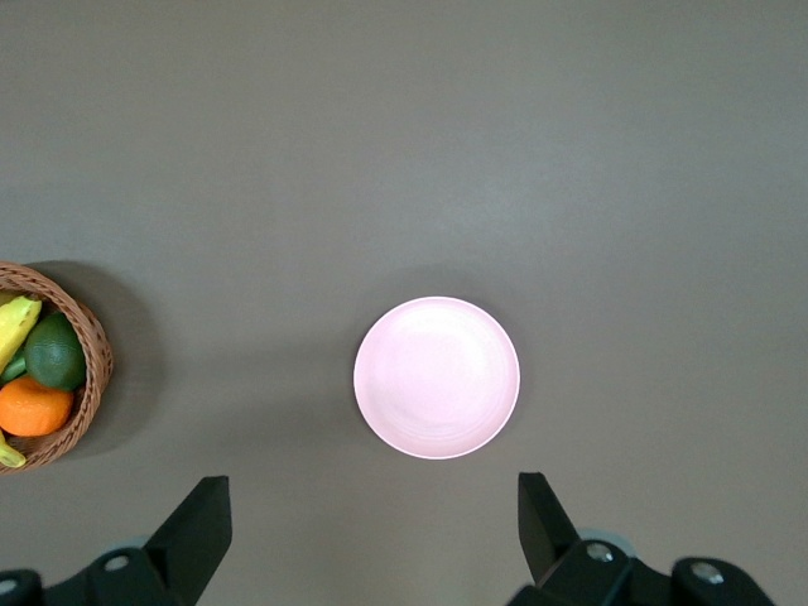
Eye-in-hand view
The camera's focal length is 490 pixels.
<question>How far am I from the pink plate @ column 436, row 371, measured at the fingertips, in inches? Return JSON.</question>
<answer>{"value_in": 17.2}</answer>
